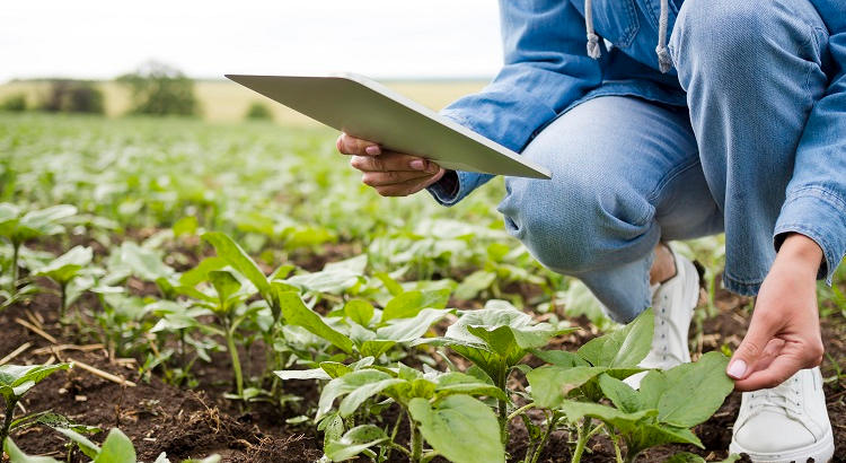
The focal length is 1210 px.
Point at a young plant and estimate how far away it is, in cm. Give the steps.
Pixel: (498, 344)
Edges: (476, 311), (507, 440)
Apparent size = √((507 − 476)² + (440 − 311)²) = 133 px
Actual size ≈ 10.1 cm
Depth = focal length × actual size ÷ apparent size = 1210 × 10.1 ÷ 133 = 91.9 cm
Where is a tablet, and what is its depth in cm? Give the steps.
Pixel: (390, 121)
Edges: (226, 76), (548, 177)
Apparent size = √((548 − 226)² + (177 − 76)²) = 337 px
Actual size ≈ 26.1 cm
Depth = focal length × actual size ÷ apparent size = 1210 × 26.1 ÷ 337 = 93.7 cm
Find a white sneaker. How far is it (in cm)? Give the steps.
Pixel: (671, 320)
Edges: (636, 387), (689, 261)
Apparent size = √((689 − 636)² + (387 − 261)²) = 137 px
Actual size ≈ 14.0 cm
Depth = focal length × actual size ÷ apparent size = 1210 × 14.0 ÷ 137 = 123.6 cm
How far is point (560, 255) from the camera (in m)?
1.14
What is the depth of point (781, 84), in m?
0.99
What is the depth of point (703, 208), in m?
1.22
